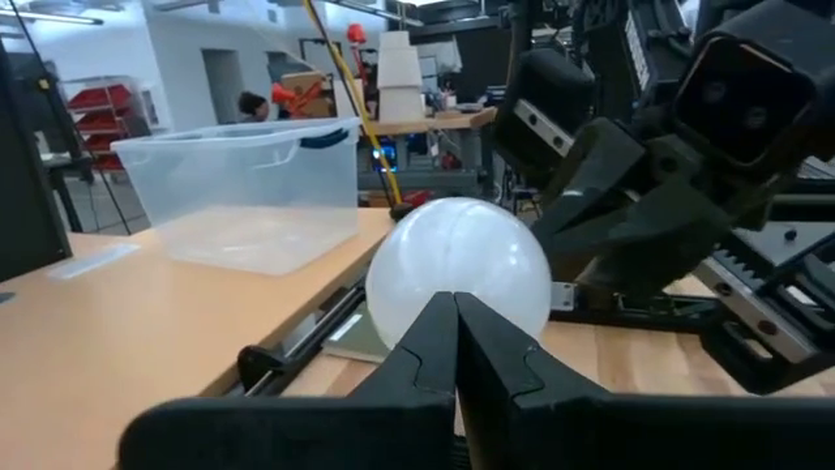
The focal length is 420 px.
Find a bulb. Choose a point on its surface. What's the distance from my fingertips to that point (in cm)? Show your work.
Where the fingertips would meet: pixel (460, 313), depth ≈ 11.0 cm
Bulb: pixel (459, 248), depth ≈ 13.2 cm
Forward = object depth - fingertip depth = 13.2 - 11.0 = 2.2 cm
Right of the fingertips ≈ 0.2 cm
Down from the fingertips ≈ -1.6 cm
Total distance = √(forward² + right² + down²) = √(2.2² + 0.2² + (-1.6)²) = 2.7 cm
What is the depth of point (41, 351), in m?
0.61
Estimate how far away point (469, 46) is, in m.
4.29
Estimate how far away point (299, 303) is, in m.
0.68
